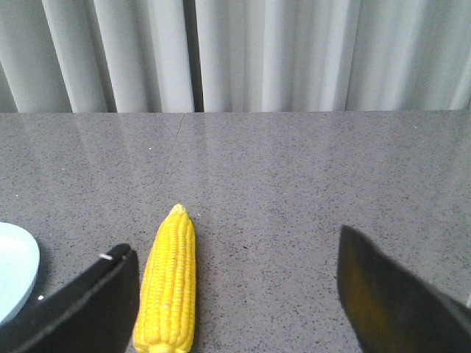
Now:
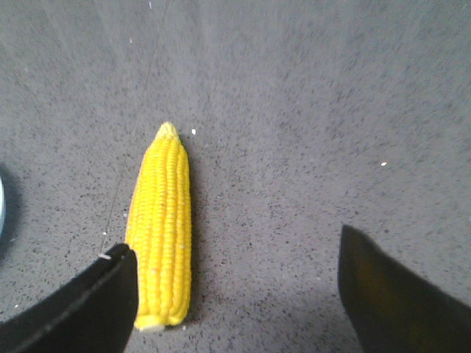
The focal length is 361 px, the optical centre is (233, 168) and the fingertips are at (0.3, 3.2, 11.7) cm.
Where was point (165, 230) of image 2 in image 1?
[176, 277]
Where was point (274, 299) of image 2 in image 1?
[265, 345]
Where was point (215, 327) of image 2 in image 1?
out of view
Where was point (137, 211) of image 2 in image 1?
[153, 264]
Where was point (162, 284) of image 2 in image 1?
[172, 317]
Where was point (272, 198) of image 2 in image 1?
[264, 265]
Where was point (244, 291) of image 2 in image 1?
[240, 339]
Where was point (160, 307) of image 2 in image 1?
[169, 334]
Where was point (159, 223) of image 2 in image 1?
[171, 272]
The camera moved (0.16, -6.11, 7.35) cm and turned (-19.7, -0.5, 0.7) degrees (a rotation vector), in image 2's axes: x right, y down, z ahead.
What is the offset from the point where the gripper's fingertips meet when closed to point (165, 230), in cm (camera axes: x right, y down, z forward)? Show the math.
Match in image 1: (176, 277)
Lens distortion: small
Without the rotation = (176, 277) rotated by (19.7, 0.5, -0.7) degrees = (182, 150)
Parallax in y = 150 - 230 = -80 px
Pixels from centre = 150 - 168 = -18 px
Depth = (focal length * move down - pixels from centre * move ahead) / parallax = (361 * (-6.11) - (-18) * 7.35) / (-80) = (-2205.71 - (-132.3)) / (-80) = -2073.41 / (-80) = 25.9 cm
Right of the camera = (x - centre x) * depth / focal length = (165 - 233) * 25.9 / 361 = -4.9 cm
Down from the camera = (y - centre y) * depth / focal length = (230 - 168) * 25.9 / 361 = 4.4 cm
From the fingertips = (right, down, depth) - fingertips = (-4.9, 4.4, 25.9) - (0.3, 3.2, 11.7) = (-5.2, 1.2, 14.2) cm
Would the fingertips close on that exact spot? no
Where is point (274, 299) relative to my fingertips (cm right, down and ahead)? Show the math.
Match in image 1: (265, 345)
Lens distortion: small
Without the rotation = (265, 345) rotated by (19.7, 0.5, -0.7) degrees = (266, 208)
Parallax in y = 208 - 299 = -91 px
Pixels from centre = 208 - 168 = 40 px
Depth = (focal length * move down - pixels from centre * move ahead) / parallax = (361 * (-6.11) - 40 * 7.35) / (-91) = (-2205.71 - 294) / (-91) = -2499.71 / (-91) = 27.5 cm
Right of the camera = (x - centre x) * depth / focal length = (274 - 233) * 27.5 / 361 = 3.1 cm
Down from the camera = (y - centre y) * depth / focal length = (299 - 168) * 27.5 / 361 = 10.0 cm
From the fingertips = (right, down, depth) - fingertips = (3.1, 10.0, 27.5) - (0.3, 3.2, 11.7) = (2.8, 6.8, 15.8) cm
Would the fingertips close on that exact spot? no
